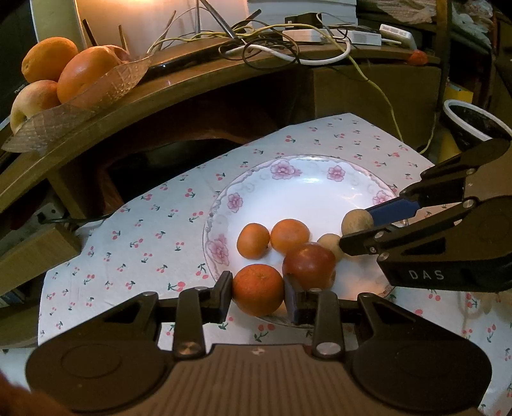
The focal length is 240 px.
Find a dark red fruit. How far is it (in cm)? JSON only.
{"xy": [309, 266], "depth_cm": 15.9}
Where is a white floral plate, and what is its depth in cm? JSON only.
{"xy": [320, 195], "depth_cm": 24.3}
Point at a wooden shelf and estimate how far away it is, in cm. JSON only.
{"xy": [192, 86], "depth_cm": 24.0}
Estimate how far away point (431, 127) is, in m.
0.488
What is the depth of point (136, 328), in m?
0.062
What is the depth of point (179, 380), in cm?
4.7
